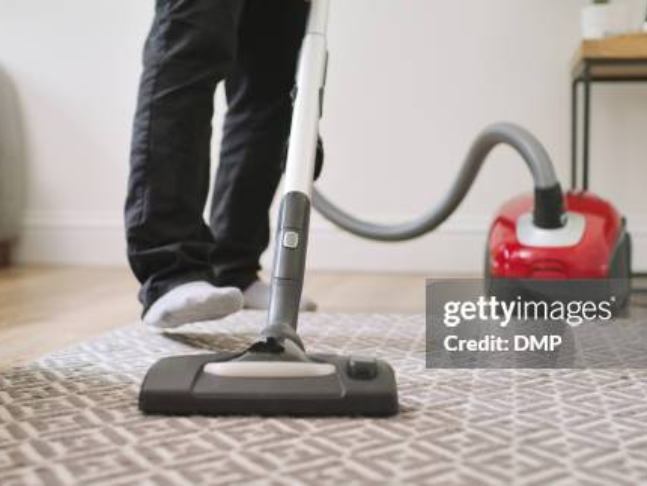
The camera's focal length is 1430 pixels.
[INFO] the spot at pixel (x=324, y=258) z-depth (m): 3.3
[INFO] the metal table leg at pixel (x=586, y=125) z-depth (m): 2.9
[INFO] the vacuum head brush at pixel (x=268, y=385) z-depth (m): 1.7
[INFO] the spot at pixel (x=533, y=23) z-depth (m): 3.2
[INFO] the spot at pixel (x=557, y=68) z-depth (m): 3.2
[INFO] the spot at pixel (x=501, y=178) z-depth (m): 3.2
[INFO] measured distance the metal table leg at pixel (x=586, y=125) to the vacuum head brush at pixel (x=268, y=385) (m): 1.4
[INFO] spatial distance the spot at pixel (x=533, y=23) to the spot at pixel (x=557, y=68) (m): 0.1
